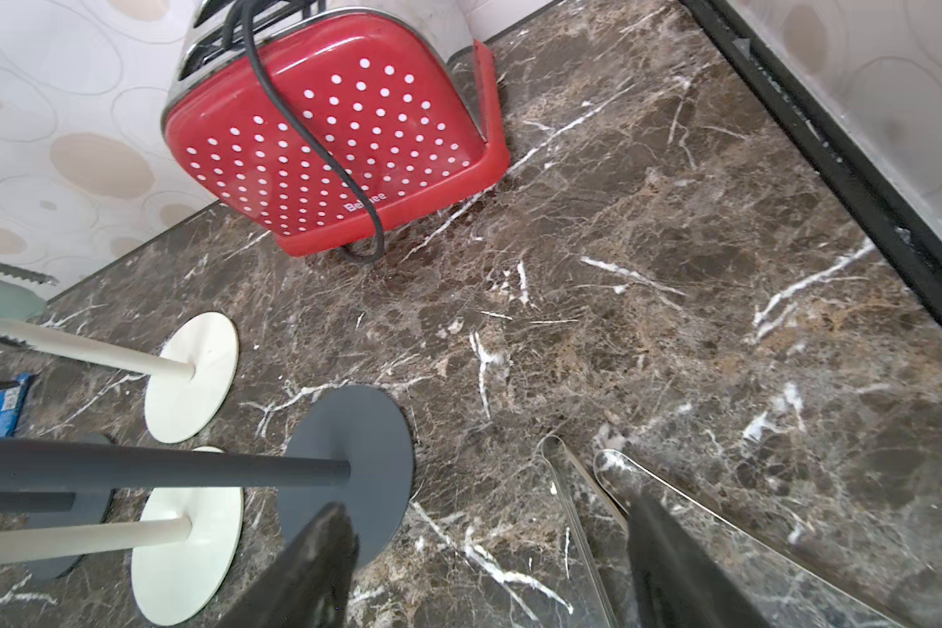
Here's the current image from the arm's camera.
Input: Need the left-right offset of the marble wrt the fingertips. [m] Tell me briefly.
Output: Approximately 0.124 m right.
Input: please estimate depth for the marble
[m] Tell me briefly.
Output: Approximately 0.319 m.
